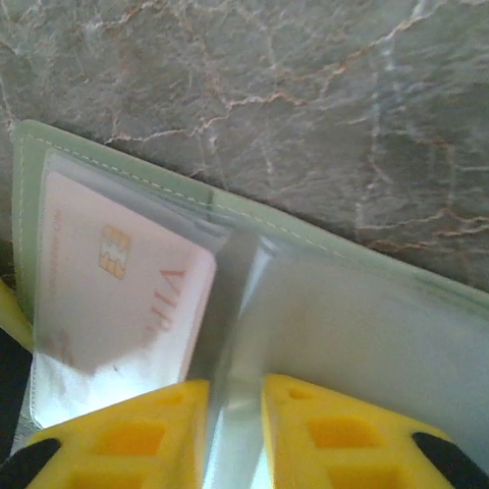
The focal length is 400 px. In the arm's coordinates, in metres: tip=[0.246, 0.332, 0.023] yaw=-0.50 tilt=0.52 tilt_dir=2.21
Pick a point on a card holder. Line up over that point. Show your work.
Card holder: at (389, 336)
Going straight down, the gripper lands at: (240, 380)
Offset right in the image: about 0.032 m
Offset up in the image: about 0.018 m
Image right, in the arm's axes = (cos(yaw), sin(yaw)) = (cos(-0.50), sin(-0.50)) = (0.878, -0.479)
Image up, in the arm's axes = (-sin(yaw), cos(yaw)) = (0.479, 0.878)
Move = offset right * image right + offset up * image up = 0.032 * (0.878, -0.479) + 0.018 * (0.479, 0.878) = (0.037, 0.000) m
Goal = tip + move = (0.246, 0.332) + (0.037, 0.000) = (0.283, 0.332) m
Distance to move = sqrt(0.037^2 + 0.000^2) = 0.037 m
Lined up already (within 0.02 m)? 0.037 >= 0.02, so no
